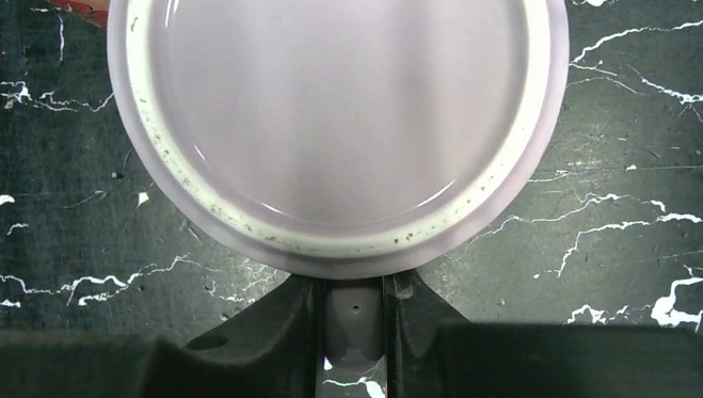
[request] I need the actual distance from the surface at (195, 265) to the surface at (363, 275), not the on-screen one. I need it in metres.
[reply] Estimated: 0.111 m.
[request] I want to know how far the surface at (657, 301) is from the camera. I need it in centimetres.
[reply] The camera is 18.8 cm from the surface at (657, 301).
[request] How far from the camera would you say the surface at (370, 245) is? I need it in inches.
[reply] Depth: 4.1 in.
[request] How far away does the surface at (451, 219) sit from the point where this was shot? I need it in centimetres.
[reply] Somewhere near 10.2 cm.
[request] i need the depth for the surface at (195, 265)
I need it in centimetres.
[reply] Its depth is about 19.5 cm.
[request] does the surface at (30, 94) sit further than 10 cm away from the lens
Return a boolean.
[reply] True
